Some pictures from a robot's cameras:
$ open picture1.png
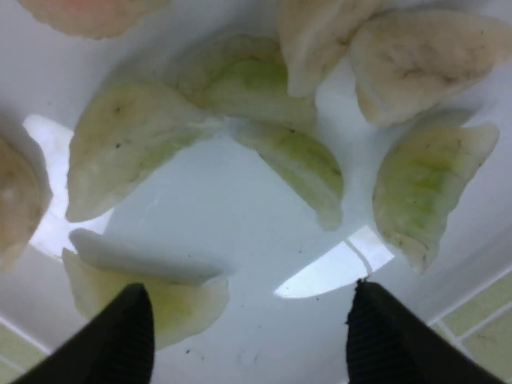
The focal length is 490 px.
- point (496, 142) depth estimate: 15.6 cm
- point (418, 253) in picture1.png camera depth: 15.2 cm
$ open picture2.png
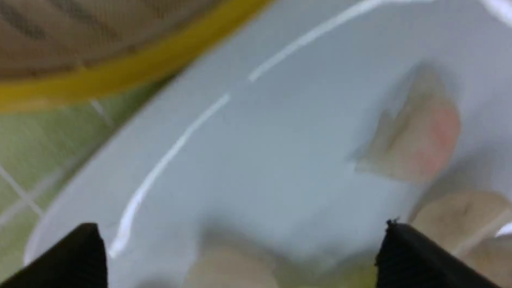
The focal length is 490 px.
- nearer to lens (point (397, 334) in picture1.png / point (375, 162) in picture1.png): Point (397, 334) in picture1.png
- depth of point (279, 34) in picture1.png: 13.7 cm
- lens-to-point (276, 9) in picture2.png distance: 18.3 cm
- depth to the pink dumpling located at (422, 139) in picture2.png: 20.3 cm
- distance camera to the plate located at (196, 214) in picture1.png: 16.4 cm
